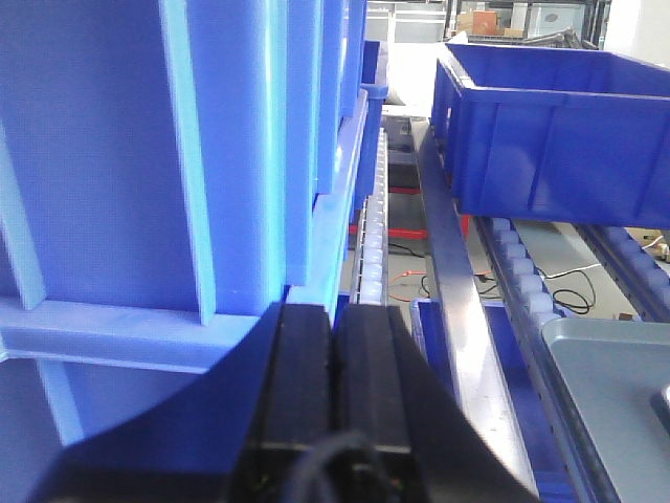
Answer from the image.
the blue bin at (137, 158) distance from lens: 0.173 metres
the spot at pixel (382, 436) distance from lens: 0.073 metres
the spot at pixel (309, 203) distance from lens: 0.218 metres
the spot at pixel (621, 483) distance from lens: 0.324 metres
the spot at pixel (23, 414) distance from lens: 0.232 metres
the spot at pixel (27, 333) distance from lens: 0.207 metres
